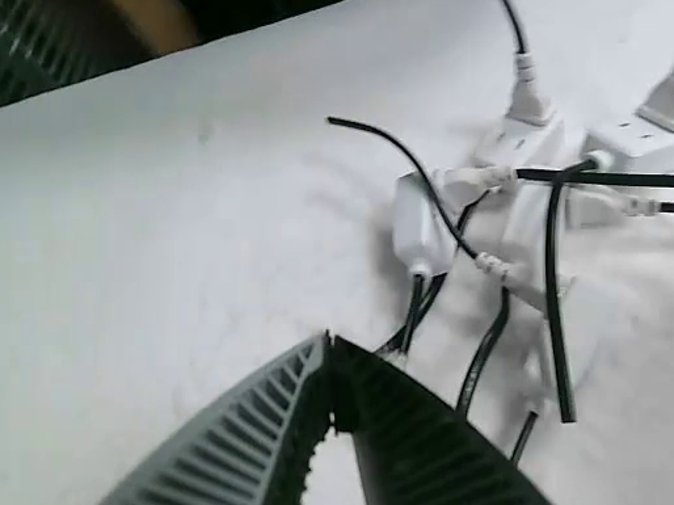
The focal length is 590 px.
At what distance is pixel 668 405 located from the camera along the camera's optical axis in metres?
0.211

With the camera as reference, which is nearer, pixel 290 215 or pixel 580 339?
pixel 580 339

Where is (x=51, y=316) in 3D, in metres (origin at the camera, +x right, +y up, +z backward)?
(-0.146, -0.033, -0.314)

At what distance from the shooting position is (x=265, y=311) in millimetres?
279

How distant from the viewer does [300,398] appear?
0.111m

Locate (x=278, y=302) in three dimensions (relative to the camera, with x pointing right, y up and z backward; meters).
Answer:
(-0.027, -0.023, -0.279)

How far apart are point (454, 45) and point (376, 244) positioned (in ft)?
0.474

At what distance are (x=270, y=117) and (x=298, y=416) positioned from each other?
0.901 ft

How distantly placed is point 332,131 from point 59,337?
178mm

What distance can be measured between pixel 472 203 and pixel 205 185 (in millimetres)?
152

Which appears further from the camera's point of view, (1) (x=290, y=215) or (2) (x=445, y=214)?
(1) (x=290, y=215)

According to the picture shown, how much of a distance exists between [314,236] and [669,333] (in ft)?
0.523

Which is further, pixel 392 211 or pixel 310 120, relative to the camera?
pixel 310 120

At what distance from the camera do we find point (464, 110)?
31.8 cm

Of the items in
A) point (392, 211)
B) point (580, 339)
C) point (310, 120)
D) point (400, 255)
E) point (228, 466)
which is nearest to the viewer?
point (228, 466)

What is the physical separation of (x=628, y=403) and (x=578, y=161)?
11.2cm

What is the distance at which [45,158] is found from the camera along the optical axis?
0.391 m

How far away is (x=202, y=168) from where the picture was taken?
34.7 centimetres

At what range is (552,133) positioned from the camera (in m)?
0.280

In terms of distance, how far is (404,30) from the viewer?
368 millimetres

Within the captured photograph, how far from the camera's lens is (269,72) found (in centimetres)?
38.2

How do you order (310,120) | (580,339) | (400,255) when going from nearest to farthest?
1. (580,339)
2. (400,255)
3. (310,120)

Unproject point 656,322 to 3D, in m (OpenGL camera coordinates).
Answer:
(0.122, -0.026, -0.227)
